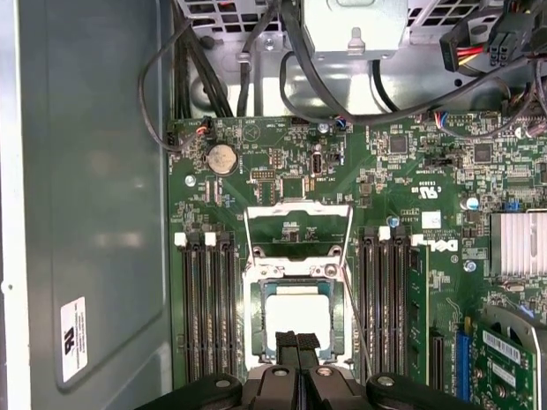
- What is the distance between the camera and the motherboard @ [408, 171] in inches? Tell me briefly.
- Close to 9.6 inches.
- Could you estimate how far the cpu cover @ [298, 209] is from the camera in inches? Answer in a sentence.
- It's about 9.4 inches away.
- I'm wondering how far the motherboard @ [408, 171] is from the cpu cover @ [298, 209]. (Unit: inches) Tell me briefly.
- ~3.2 inches
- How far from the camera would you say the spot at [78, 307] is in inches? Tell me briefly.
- Roughly 5.7 inches from the viewpoint.
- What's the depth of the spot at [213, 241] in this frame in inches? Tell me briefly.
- Somewhere near 9.2 inches.
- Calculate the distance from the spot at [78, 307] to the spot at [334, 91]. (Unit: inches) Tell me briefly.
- Approximately 8.4 inches.
